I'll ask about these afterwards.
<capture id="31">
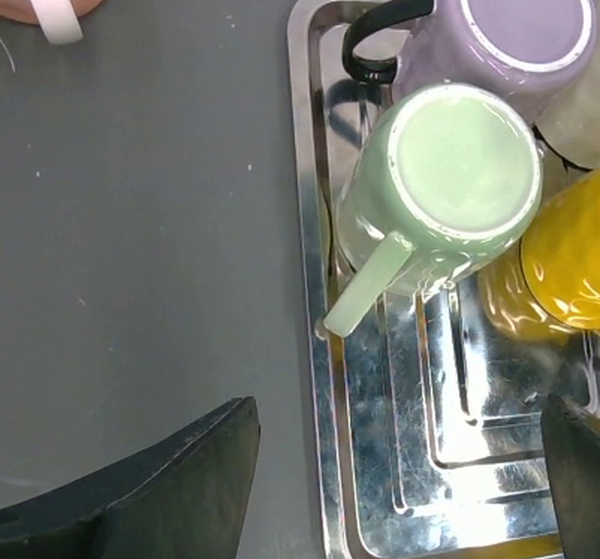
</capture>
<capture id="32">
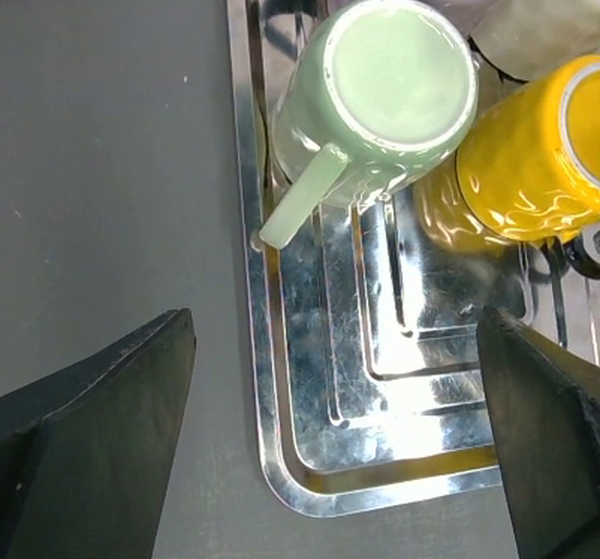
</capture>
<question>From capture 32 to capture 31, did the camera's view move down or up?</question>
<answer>Up.</answer>
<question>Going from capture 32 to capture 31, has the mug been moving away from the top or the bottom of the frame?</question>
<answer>The top.</answer>
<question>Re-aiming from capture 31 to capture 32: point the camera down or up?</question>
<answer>Down.</answer>
